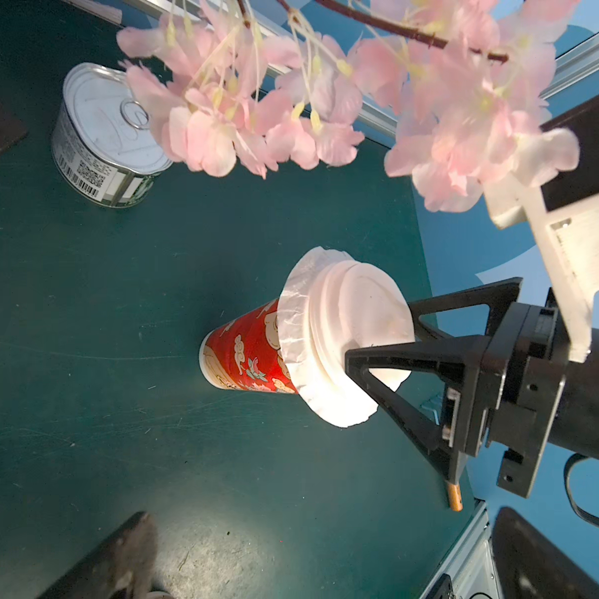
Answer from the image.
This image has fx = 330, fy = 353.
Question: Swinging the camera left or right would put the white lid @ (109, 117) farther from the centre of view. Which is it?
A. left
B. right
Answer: B. right

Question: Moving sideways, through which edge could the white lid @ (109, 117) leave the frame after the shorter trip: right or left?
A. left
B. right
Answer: A. left

